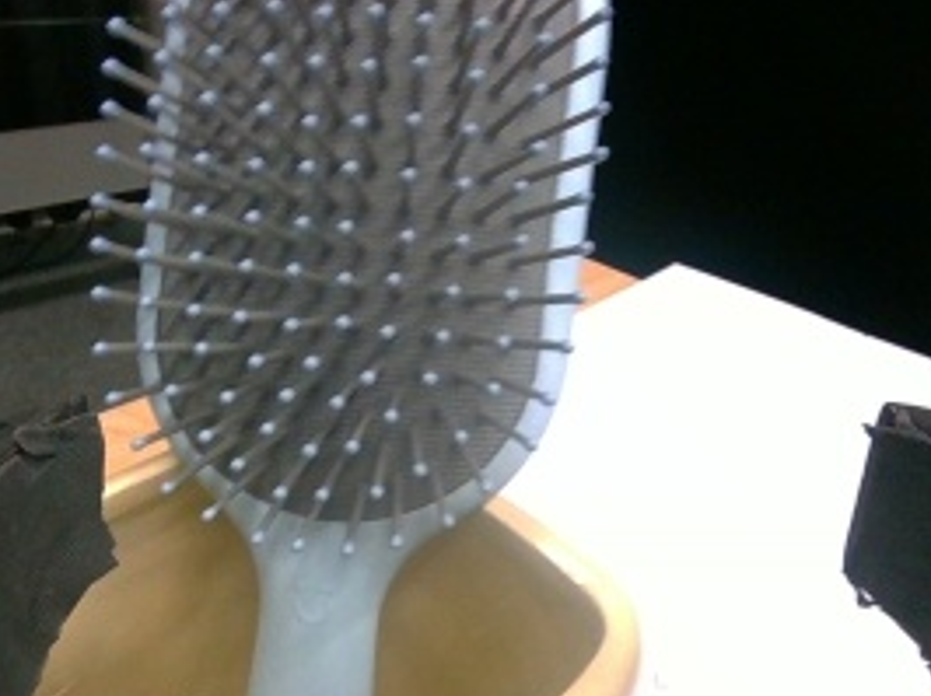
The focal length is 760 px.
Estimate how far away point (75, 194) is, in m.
1.506
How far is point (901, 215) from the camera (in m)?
0.741
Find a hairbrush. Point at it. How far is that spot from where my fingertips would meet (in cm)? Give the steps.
Where the fingertips would meet: at (467, 449), depth ~ 11.4 cm
Hairbrush: at (362, 295), depth ~ 9.7 cm
Ahead = object depth - fingertip depth = 9.7 - 11.4 = -1.7 cm
Right of the fingertips ~ -1.5 cm
Down from the fingertips ~ -2.1 cm
Straight-line distance = sqrt(ahead**2 + right**2 + down**2) = sqrt((-1.7)**2 + (-1.5)**2 + (-2.1)**2) = 3.1 cm
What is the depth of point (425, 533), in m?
0.112
